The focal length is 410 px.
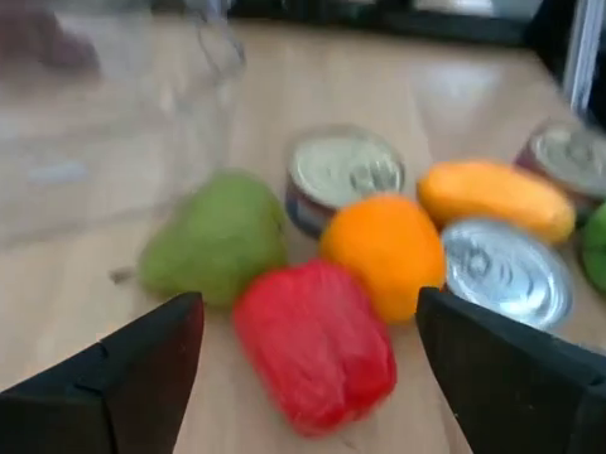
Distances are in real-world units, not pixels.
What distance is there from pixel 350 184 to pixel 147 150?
0.173 meters

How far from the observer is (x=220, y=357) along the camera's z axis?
0.235 m

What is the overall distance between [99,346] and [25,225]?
25.4 centimetres

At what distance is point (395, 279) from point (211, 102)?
0.856ft

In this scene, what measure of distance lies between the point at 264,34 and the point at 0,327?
413 millimetres

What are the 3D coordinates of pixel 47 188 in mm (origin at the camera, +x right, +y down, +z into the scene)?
(-192, -29, 292)

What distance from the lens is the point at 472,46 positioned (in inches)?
21.39

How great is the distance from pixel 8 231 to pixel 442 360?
0.289 metres

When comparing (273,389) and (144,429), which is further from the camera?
(273,389)

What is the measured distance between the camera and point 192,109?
37.8 centimetres

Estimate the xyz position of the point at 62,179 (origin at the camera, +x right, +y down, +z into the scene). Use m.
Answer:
(-0.185, -0.036, 0.299)

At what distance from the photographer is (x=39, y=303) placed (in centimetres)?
23.6

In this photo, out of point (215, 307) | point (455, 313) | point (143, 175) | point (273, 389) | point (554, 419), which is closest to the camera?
point (554, 419)

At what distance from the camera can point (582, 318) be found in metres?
0.296

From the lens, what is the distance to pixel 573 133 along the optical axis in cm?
36.7

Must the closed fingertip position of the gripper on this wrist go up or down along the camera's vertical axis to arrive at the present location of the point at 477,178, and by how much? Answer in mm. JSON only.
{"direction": "up", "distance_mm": 55}

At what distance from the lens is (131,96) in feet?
1.234

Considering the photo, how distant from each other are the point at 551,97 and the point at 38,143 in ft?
1.757

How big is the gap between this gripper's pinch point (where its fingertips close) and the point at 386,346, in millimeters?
101

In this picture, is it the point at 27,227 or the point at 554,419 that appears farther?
the point at 27,227

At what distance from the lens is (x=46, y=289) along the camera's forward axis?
24.3 cm

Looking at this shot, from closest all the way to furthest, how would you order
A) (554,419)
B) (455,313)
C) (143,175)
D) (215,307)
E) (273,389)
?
(554,419)
(455,313)
(273,389)
(215,307)
(143,175)

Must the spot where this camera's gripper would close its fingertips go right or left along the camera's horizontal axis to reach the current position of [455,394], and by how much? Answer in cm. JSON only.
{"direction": "right", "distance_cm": 3.2}

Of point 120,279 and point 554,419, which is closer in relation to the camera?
point 554,419

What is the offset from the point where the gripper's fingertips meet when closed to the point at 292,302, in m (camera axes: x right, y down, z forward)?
(-0.007, 0.015, 0.082)

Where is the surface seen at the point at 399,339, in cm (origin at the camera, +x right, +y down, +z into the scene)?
(6.0, 7.1, 26.2)

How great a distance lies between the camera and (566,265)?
0.324 m
